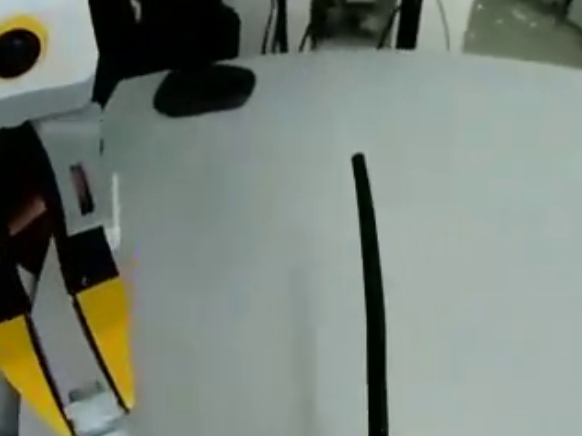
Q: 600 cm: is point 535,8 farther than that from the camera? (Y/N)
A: N
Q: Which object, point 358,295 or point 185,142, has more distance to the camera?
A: point 185,142
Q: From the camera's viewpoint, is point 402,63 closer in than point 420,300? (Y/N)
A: N
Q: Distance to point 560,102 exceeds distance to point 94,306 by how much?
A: 23.4 cm
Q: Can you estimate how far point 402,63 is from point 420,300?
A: 30.2 cm
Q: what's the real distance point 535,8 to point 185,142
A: 393.1 cm
